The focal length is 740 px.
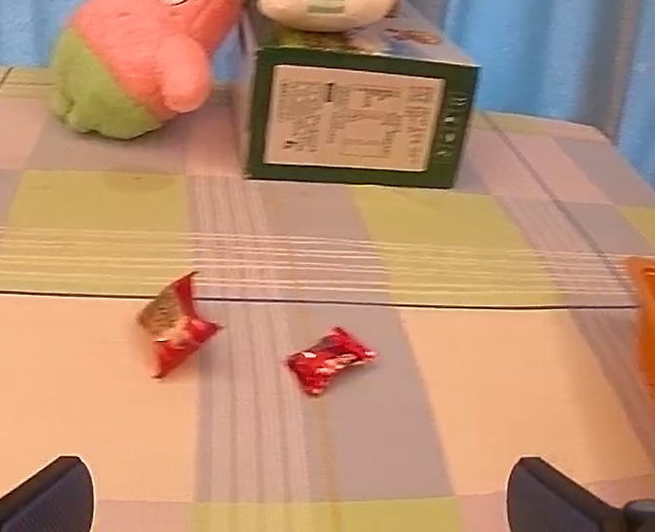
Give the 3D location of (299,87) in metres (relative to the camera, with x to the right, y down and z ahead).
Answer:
(-0.024, -0.155, 0.624)

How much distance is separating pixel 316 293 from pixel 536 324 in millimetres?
171

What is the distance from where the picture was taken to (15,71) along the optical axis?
2.675ft

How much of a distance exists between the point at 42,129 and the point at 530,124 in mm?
580

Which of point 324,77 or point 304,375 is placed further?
point 324,77

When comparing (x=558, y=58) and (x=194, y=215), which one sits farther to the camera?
(x=558, y=58)

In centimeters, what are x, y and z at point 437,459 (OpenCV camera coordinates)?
(6.6, 11.5, 42.8)

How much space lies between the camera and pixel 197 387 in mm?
444

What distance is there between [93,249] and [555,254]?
39.7 centimetres

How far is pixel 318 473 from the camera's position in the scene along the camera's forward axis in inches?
15.96

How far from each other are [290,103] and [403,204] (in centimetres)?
13.7

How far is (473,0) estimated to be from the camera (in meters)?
0.948

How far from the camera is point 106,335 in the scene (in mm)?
468

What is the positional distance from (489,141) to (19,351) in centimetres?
58.2

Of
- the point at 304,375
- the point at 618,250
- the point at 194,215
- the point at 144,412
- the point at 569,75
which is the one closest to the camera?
the point at 144,412

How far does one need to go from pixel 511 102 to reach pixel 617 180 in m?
0.264

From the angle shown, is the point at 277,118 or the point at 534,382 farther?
the point at 277,118

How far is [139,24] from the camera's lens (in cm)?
64.9

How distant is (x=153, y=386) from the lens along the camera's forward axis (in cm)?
44.0

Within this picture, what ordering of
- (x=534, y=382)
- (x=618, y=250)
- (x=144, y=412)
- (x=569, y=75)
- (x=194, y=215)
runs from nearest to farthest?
(x=144, y=412)
(x=534, y=382)
(x=194, y=215)
(x=618, y=250)
(x=569, y=75)

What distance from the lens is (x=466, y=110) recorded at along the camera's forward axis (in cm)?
66.5

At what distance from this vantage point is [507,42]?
984 millimetres

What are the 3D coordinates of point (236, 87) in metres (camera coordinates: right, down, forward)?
(-0.098, -0.195, 0.781)
